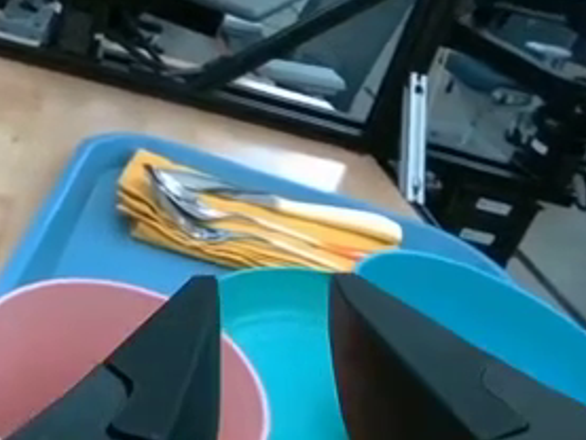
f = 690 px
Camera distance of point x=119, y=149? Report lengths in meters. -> 0.522 m
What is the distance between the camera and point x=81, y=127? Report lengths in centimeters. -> 58.2 cm
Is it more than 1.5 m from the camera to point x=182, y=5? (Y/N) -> N
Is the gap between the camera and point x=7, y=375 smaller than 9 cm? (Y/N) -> N
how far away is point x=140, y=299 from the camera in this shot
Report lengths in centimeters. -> 21.4 cm
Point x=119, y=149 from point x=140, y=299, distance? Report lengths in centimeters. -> 33.0 cm
